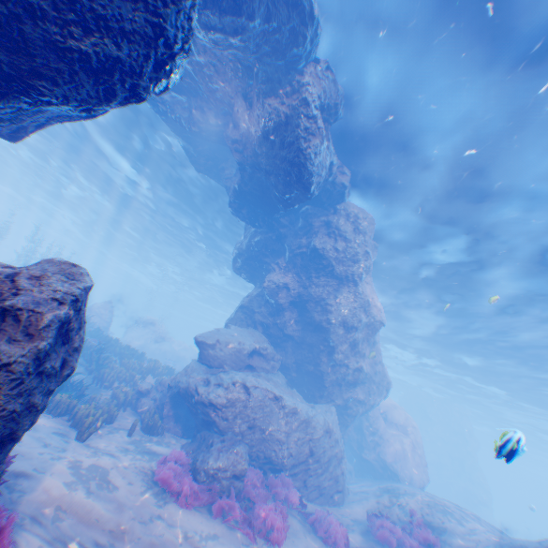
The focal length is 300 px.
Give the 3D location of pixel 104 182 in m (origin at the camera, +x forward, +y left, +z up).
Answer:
(25.33, 13.93, 7.51)

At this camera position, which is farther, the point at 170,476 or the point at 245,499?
the point at 245,499

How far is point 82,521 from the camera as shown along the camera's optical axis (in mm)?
5575

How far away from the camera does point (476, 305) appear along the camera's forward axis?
59.2 ft

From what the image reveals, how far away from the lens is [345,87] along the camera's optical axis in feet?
32.8

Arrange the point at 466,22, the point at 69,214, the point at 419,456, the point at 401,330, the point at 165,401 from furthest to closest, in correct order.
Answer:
the point at 69,214 → the point at 401,330 → the point at 419,456 → the point at 165,401 → the point at 466,22

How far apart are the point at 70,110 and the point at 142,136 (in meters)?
14.7

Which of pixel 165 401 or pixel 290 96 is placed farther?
pixel 165 401

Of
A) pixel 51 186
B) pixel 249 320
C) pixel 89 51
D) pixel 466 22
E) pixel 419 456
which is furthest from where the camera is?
pixel 51 186

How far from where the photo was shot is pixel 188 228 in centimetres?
2646

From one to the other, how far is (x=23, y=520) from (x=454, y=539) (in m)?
13.3

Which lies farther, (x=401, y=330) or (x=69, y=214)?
(x=69, y=214)

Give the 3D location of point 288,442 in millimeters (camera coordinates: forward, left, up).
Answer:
(10961, -531, -6296)

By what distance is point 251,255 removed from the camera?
51.3 ft

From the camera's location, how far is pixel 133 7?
3788mm

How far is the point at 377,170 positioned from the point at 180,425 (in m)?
13.2

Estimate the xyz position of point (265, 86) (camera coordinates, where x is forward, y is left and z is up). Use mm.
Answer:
(9031, 238, 5509)

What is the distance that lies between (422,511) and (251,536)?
832cm

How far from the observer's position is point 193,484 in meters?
8.05

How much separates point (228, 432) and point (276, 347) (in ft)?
17.4

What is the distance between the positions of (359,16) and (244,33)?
126 inches

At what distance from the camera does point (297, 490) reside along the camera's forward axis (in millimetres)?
10476

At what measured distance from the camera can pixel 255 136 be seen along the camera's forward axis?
9891mm
